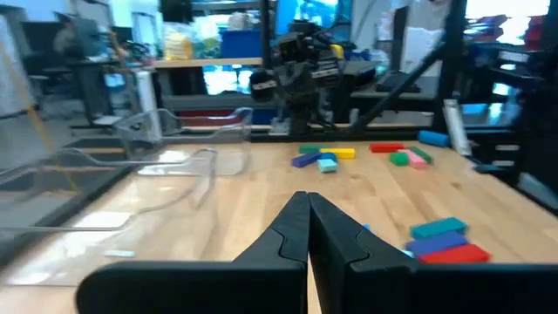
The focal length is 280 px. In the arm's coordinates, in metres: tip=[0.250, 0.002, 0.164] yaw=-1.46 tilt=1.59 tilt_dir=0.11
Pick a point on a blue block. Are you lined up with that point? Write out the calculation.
Blue block: pixel (448, 240)
Going straight down, the gripper lands: below the image
Offset right in the image: about 0.185 m
Offset up in the image: about 0.191 m
Image right, in the arm's axes = (cos(yaw), sin(yaw)) = (cos(-1.46), sin(-1.46)) = (0.111, -0.994)
Image up, in the arm's axes = (-sin(yaw), cos(yaw)) = (0.994, 0.111)
Move = offset right * image right + offset up * image up = 0.185 * (0.111, -0.994) + 0.191 * (0.994, 0.111) = (0.210, -0.163) m
Goal = tip + move = (0.250, 0.002) + (0.210, -0.163) = (0.460, -0.161) m
Distance to move = sqrt(0.210^2 + (-0.163)^2) = 0.266 m
Lined up (within 0.02 m)? 0.266 >= 0.02, so no
